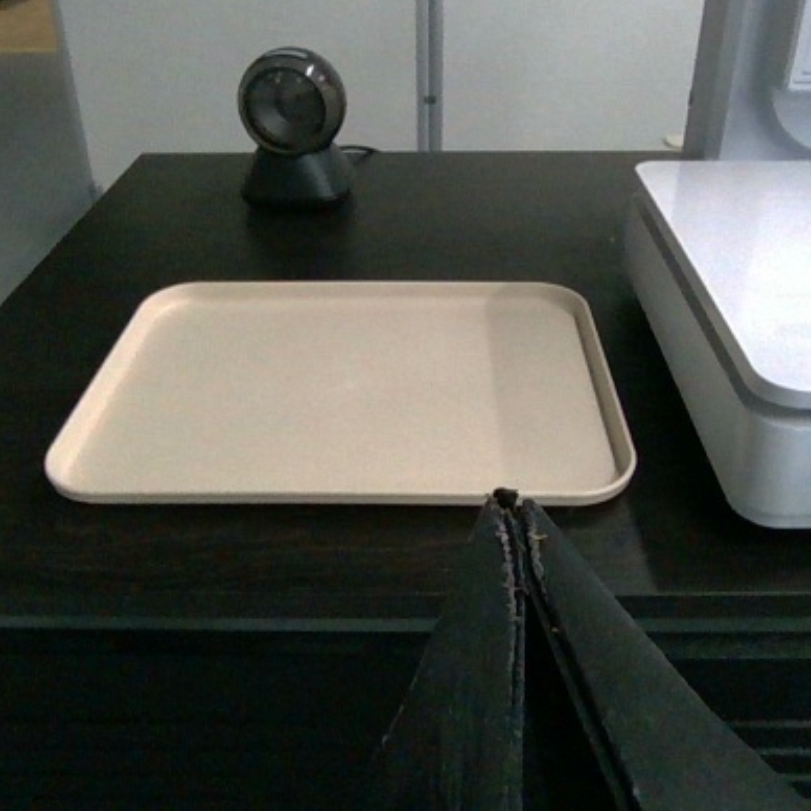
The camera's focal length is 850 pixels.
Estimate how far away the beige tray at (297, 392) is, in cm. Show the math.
True size ≈ 30.1 cm
Edge pixels: (87, 391), (613, 394)
Size in the image = √((613 - 87)² + (394 - 391)²) = 526 px
Distance = focal length · true size / size in the image = 850 · 30.1 / 526 = 48.6 cm
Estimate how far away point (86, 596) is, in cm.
37.2
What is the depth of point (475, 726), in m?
0.066
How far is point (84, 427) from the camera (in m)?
0.464
